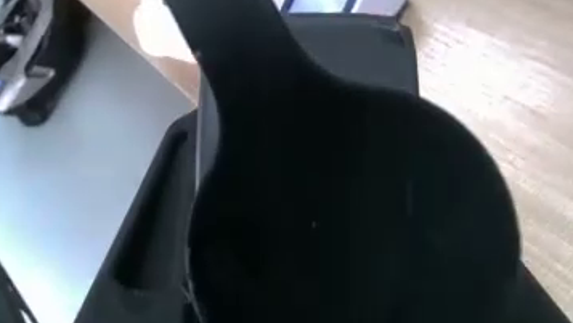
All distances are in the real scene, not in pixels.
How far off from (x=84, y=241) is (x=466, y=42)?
1691 millimetres

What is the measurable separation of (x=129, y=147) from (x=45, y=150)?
57.0cm

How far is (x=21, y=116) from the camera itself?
223.0 centimetres

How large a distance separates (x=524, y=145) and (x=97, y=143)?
6.080 feet

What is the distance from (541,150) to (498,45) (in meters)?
0.101

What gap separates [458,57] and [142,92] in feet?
5.467

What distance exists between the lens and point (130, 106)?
1982 mm

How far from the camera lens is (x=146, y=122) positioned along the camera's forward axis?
1894 mm

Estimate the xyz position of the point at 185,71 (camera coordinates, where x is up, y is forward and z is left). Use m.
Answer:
(0.119, 0.678, 0.134)

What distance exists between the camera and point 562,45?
1.394 feet

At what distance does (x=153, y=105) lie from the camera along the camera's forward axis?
6.250 ft

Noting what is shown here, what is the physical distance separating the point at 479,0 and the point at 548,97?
11.5 cm

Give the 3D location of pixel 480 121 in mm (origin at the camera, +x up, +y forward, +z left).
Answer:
(33, 440, -157)

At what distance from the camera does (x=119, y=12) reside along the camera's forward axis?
2.735 ft

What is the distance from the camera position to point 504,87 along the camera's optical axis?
0.439 m

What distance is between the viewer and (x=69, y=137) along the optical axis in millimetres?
2143

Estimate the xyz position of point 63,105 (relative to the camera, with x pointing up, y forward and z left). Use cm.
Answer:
(25.3, 225.7, 100.2)

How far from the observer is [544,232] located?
38.8 cm
